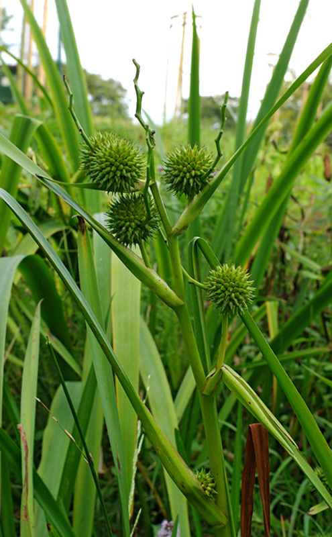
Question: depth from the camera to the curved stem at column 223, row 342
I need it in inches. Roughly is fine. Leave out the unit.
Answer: 8

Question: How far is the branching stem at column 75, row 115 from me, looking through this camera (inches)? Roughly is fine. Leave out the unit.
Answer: 8

